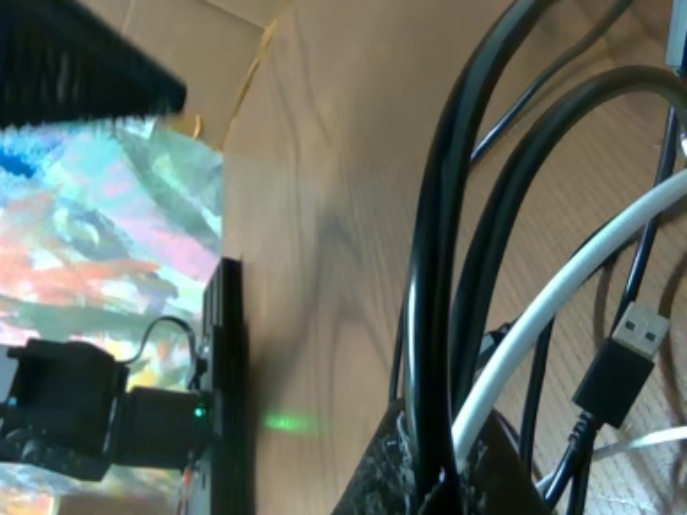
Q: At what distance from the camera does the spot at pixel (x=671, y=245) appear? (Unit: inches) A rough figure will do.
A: 7 in
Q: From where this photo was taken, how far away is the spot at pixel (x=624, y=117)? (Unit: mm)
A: 207 mm
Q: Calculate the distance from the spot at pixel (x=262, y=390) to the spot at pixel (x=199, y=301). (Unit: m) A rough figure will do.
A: 0.76 m
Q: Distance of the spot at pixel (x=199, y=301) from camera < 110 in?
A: yes
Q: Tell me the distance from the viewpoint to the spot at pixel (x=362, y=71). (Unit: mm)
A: 480 mm
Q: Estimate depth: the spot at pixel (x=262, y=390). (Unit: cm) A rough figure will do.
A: 48 cm
